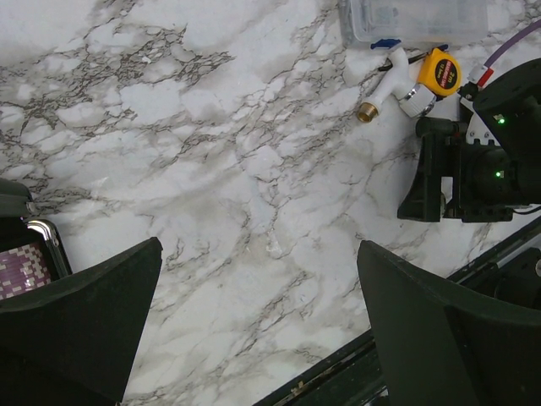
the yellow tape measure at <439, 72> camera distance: 437 mm
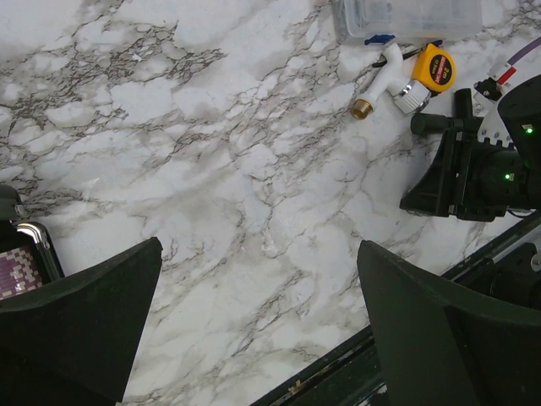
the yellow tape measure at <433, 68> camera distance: 434 mm
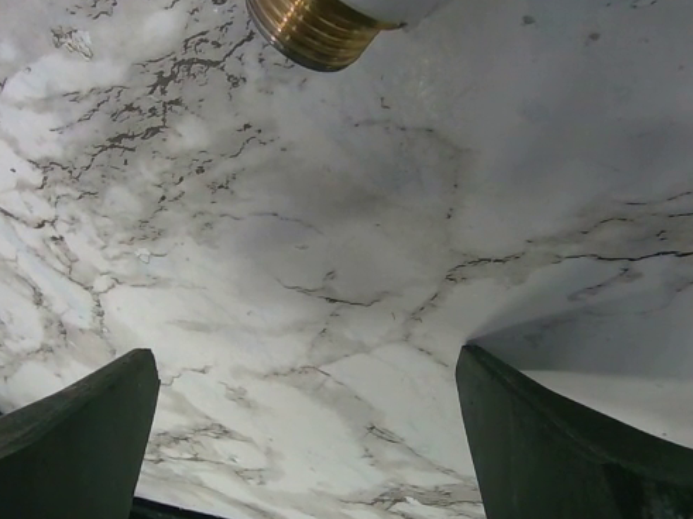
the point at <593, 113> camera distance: 95 mm
